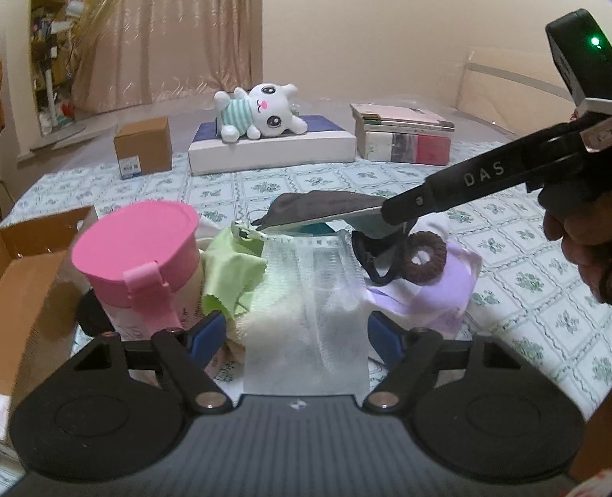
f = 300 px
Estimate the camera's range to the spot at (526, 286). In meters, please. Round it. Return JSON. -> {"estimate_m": 0.31}
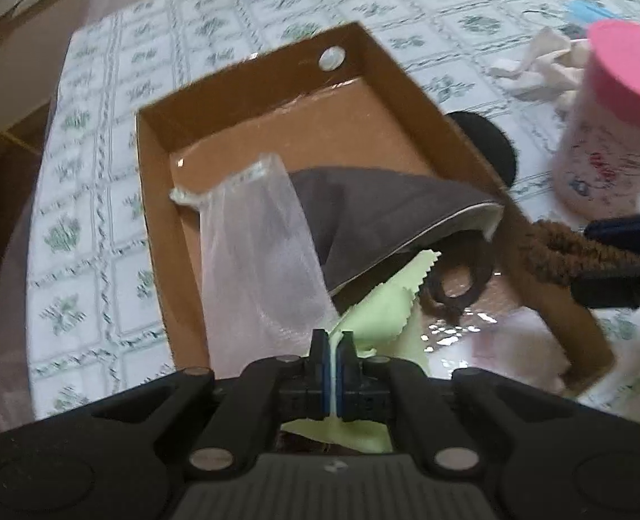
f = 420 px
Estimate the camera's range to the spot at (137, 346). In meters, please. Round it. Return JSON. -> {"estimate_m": 0.29}
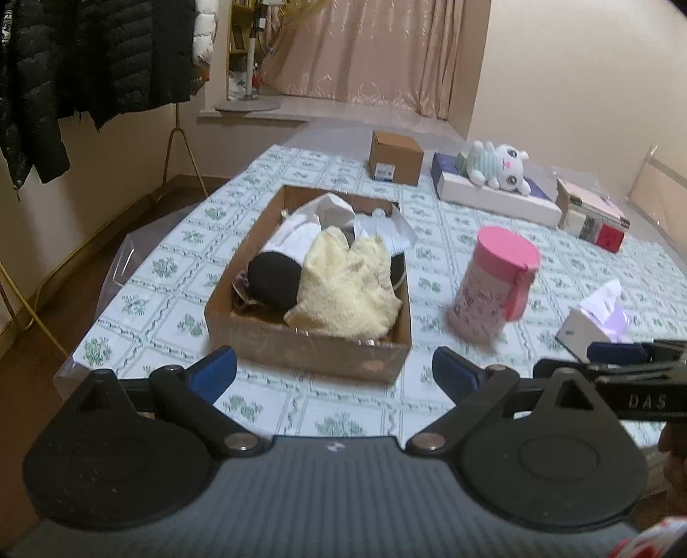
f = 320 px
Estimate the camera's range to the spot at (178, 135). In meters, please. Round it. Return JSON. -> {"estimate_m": 1.51}
